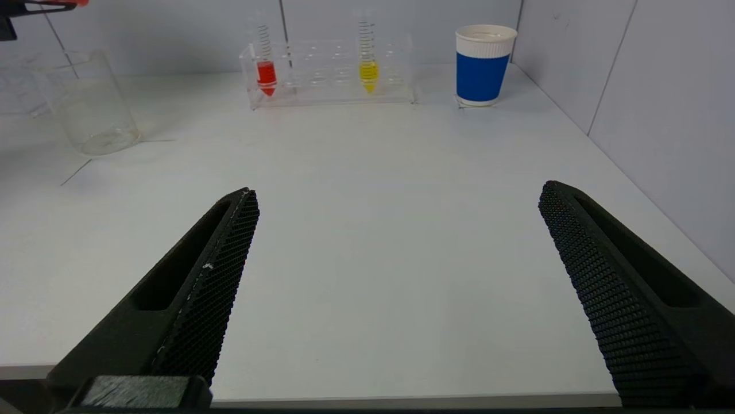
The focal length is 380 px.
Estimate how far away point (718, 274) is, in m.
0.27
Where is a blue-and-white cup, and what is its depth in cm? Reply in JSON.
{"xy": [486, 41], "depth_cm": 45.5}
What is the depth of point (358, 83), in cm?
54.8
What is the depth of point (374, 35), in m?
0.64
